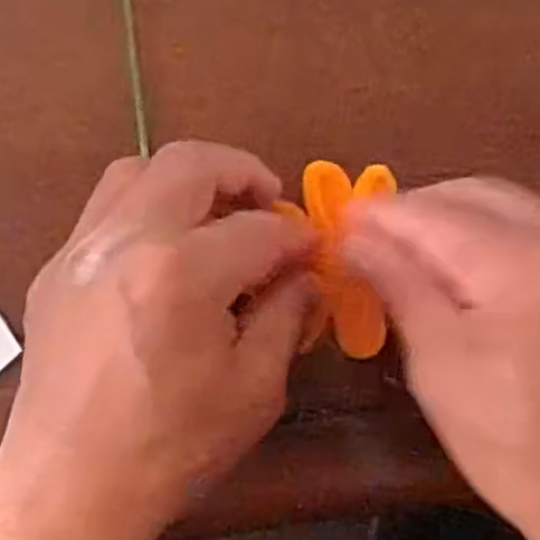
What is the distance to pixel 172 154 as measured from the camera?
292mm

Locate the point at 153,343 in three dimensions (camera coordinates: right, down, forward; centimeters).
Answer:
(-3.4, 2.2, 24.1)

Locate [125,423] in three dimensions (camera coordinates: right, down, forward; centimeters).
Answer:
(-4.2, 4.5, 23.9)

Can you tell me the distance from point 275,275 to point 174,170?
5.0 centimetres

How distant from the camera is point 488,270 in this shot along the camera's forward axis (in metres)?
0.24

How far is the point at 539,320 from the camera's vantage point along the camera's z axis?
227 millimetres

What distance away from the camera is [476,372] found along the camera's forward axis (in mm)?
248

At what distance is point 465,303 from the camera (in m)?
0.25

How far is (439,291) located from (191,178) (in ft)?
0.31

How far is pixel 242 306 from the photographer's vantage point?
10.71 inches

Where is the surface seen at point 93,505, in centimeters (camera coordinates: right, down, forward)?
(-5.1, 6.9, 23.7)

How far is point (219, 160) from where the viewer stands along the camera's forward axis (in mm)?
305

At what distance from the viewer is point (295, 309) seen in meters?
0.29

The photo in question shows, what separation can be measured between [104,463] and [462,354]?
0.11 m

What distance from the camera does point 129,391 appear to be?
240 millimetres

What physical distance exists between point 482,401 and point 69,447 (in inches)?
4.90

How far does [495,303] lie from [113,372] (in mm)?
114
